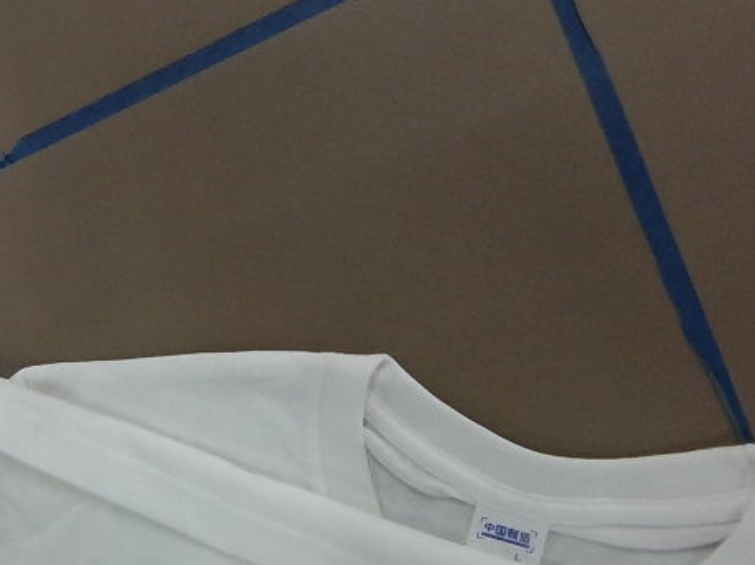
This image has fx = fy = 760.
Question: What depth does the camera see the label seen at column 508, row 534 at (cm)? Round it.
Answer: 32 centimetres.

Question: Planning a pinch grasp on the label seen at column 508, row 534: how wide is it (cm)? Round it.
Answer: 2 centimetres.

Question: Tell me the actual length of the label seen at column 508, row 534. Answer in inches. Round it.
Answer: 1 inch.

